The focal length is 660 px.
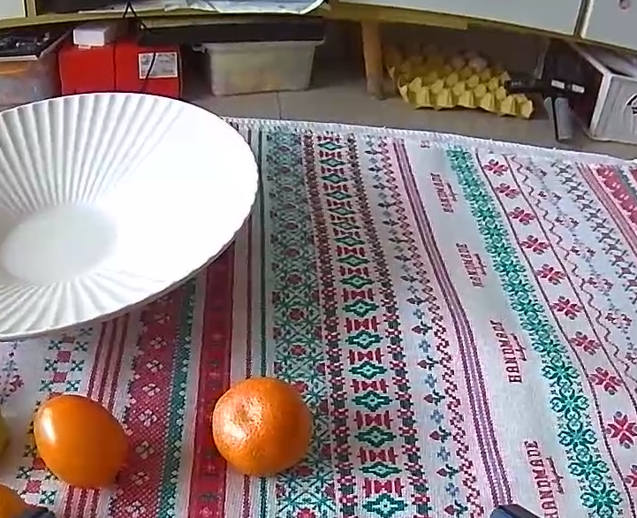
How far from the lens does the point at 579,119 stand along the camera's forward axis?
128.9 centimetres

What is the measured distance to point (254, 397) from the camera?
0.779 feet

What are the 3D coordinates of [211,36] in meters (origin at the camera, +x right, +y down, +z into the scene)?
(-0.188, -0.412, 1.152)

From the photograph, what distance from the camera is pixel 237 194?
0.313 metres

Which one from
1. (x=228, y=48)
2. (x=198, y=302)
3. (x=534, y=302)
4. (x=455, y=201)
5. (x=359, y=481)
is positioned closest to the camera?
(x=359, y=481)

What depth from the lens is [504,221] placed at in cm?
39.7

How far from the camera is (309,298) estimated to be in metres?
0.322

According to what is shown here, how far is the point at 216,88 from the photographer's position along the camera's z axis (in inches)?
48.16

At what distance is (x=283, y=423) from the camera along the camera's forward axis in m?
0.232

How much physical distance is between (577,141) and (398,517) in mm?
1184

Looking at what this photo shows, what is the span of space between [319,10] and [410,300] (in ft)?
2.976

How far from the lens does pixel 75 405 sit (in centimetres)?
22.4

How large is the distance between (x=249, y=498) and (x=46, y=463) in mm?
78

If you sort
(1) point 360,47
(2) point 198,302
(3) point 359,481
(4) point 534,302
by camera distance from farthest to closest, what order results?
1. (1) point 360,47
2. (4) point 534,302
3. (2) point 198,302
4. (3) point 359,481

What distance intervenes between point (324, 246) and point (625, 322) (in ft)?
0.563

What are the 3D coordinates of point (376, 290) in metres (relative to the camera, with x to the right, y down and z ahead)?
(0.029, 0.015, 0.326)

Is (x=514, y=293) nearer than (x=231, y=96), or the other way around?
(x=514, y=293)

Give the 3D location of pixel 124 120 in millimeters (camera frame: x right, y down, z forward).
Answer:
(-114, -85, 377)

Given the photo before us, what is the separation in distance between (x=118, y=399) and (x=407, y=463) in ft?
0.401

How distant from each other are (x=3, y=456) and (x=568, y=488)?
9.13 inches

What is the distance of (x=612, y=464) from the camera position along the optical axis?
0.841ft

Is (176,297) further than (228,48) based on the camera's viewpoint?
No

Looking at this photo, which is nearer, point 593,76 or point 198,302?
point 198,302
